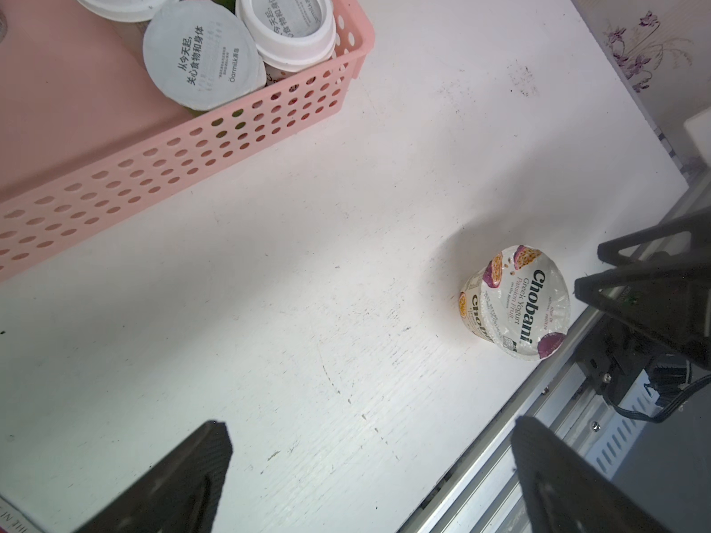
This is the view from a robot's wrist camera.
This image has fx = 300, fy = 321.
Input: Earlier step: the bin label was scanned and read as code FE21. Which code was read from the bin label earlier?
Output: FE21
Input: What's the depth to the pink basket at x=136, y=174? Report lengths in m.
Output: 0.205 metres
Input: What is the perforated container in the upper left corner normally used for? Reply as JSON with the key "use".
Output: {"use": "holding and organizing small items"}
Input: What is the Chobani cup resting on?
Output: The Chobani cup is resting on the white tabletop.
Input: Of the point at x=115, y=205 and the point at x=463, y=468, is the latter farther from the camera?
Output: yep
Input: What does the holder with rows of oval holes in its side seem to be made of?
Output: It seems to be made of plastic.
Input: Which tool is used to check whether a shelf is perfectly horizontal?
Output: A spirit level
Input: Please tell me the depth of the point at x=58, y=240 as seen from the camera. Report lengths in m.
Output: 0.218 metres
